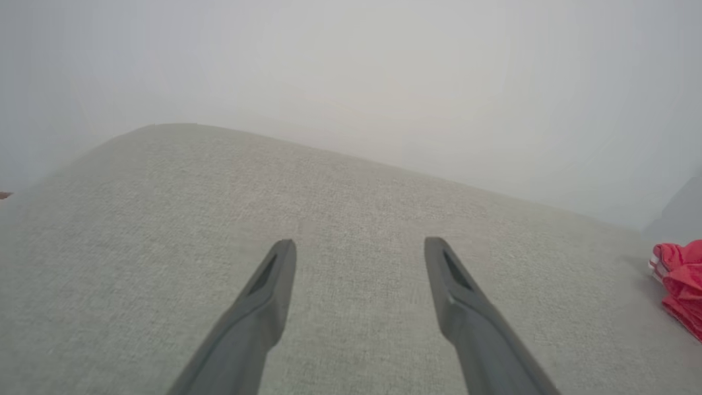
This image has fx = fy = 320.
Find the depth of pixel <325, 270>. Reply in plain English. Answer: The camera is separated from pixel <325, 270> by 24.0cm.
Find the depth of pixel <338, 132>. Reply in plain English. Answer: The camera is separated from pixel <338, 132> by 61.1cm.
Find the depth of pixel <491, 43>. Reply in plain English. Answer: The camera is separated from pixel <491, 43> by 50.8cm.
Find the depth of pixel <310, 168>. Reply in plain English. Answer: The camera is separated from pixel <310, 168> by 35.9cm.
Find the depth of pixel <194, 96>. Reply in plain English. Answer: The camera is separated from pixel <194, 96> by 59.5cm.
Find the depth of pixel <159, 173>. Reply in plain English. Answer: The camera is separated from pixel <159, 173> by 31.2cm.
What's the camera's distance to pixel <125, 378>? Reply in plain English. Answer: In this image, the depth of pixel <125, 378> is roughly 16.5cm.
